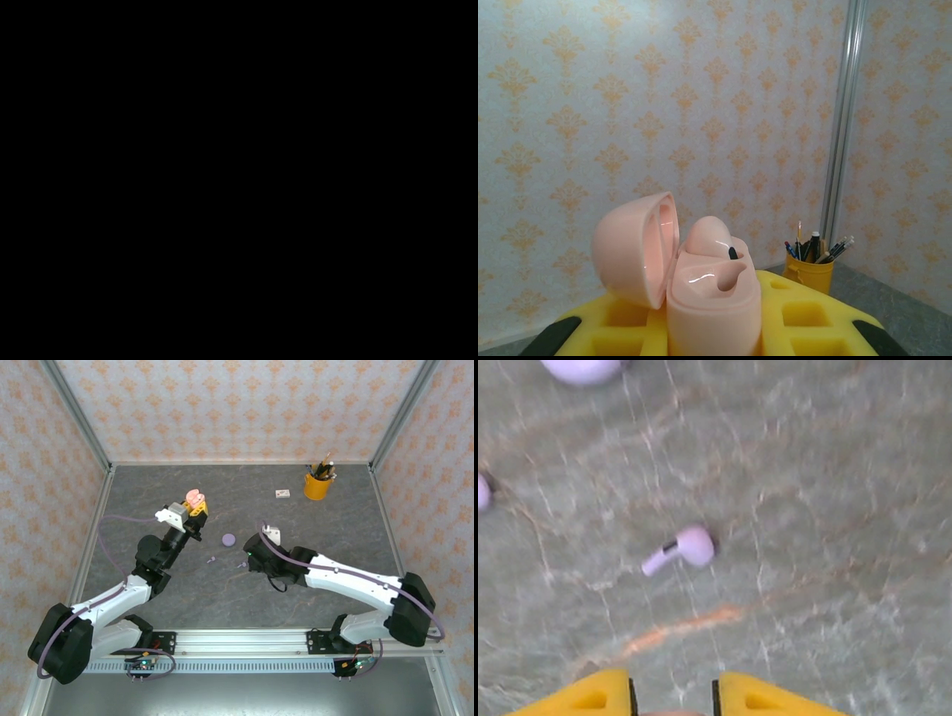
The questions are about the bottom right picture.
Question: Check whether the distance from the camera to point [931, 533] is below 10 cm.
Answer: Nope.

Question: What's the range from the camera to the counter at [928, 441]? Tell me briefly.
Answer: About 21.6 cm.

Question: When you look at this picture and think about how far things are from the camera, which would you say is nearer, point [847, 616] or point [550, 421]? Answer in a sentence.
Answer: Point [847, 616] is in front.

Question: Depth estimate for point [691, 418], please. Answer in a sentence.
Answer: It's 23.9 cm away.

Question: What is the distance between the camera and point [482, 613]? Tell me briefly.
Answer: Roughly 25.7 cm.

Question: What's the camera's distance to point [938, 596]? Tell me briefly.
Answer: Looks like 21.1 cm.

Question: How far off is point [851, 407] from the counter at [928, 441]? Tell me briefly.
Answer: Estimated: 3.2 cm.

